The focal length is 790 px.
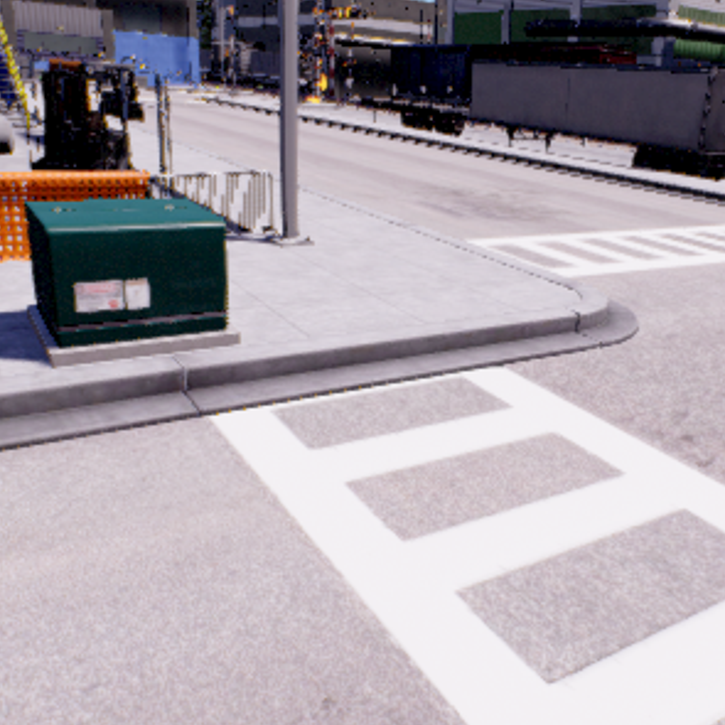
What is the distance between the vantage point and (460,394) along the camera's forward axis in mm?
7033

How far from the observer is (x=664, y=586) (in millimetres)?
4297

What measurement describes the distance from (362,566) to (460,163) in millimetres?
24467

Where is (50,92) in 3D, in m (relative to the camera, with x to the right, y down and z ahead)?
(-4.99, -4.50, 14.13)

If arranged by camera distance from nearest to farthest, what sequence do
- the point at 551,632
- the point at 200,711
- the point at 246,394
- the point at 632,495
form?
the point at 200,711
the point at 551,632
the point at 632,495
the point at 246,394

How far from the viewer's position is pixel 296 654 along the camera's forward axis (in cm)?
391

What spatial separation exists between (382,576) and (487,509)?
99cm

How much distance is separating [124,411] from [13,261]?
15.0ft

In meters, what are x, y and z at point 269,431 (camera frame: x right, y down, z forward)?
(-0.66, 0.52, 6.31)

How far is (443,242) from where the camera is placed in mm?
12297

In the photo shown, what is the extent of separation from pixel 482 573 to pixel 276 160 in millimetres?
21802

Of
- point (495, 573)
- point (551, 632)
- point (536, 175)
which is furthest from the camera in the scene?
point (536, 175)

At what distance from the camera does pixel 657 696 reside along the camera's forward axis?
3514 millimetres

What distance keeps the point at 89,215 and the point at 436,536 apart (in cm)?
413

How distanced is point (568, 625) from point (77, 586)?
2.58 meters

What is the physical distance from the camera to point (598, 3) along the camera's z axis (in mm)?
49402

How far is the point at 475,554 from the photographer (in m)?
4.66

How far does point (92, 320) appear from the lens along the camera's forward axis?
690 centimetres

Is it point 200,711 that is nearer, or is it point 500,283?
point 200,711

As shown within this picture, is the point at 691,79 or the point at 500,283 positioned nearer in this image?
the point at 500,283

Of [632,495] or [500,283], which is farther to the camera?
[500,283]

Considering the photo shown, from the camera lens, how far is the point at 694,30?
144 feet

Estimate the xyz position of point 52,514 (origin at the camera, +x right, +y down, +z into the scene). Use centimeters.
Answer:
(-180, 91, 519)
